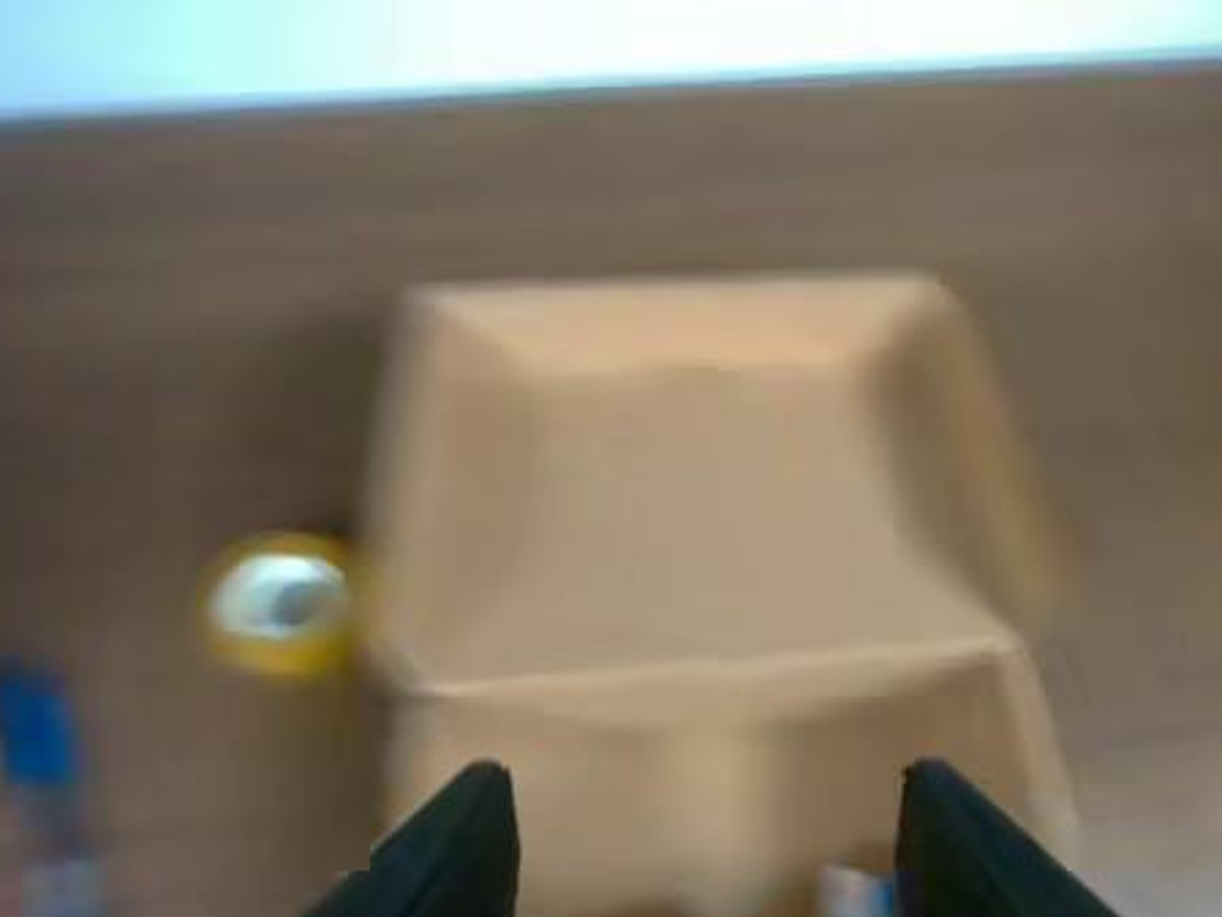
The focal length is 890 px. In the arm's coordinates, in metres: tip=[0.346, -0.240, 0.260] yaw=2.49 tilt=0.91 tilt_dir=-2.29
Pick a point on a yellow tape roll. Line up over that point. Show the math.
Yellow tape roll: pixel (278, 610)
Spot straight below the gripper: (659, 884)
Gap right in the picture ≈ -0.157 m
Gap up in the picture ≈ 0.099 m
Picture right, in the arm's axes = (cos(yaw), sin(yaw)) = (cos(2.49), sin(2.49)) = (-0.795, 0.606)
Picture up, in the arm's axes = (-sin(yaw), cos(yaw)) = (-0.606, -0.795)
Move = gap right × picture right + gap up × picture up = -0.157 × (-0.795, 0.606) + 0.099 × (-0.606, -0.795) = (0.065, -0.174) m
Goal = tip + move = (0.346, -0.240) + (0.065, -0.174) = (0.411, -0.414) m
Distance to move = √(0.065² + (-0.174)²) = 0.186 m
Already lined up (within 0.02 m)? 0.186 ≥ 0.02, so no
